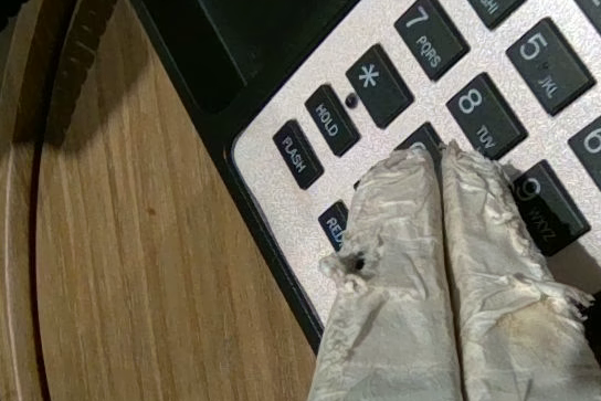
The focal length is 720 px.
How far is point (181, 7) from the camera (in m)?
0.192
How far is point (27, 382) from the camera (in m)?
0.270
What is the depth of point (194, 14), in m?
0.192
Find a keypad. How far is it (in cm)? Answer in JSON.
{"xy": [476, 105], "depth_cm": 13.3}
